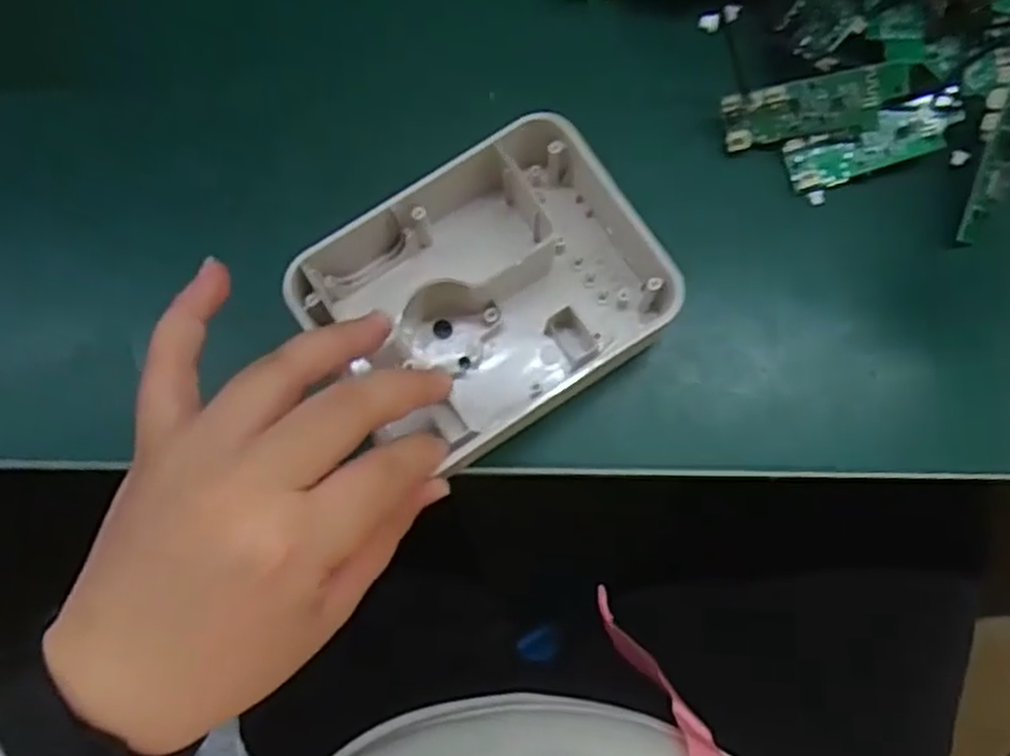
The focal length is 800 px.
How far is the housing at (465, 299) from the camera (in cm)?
31.7
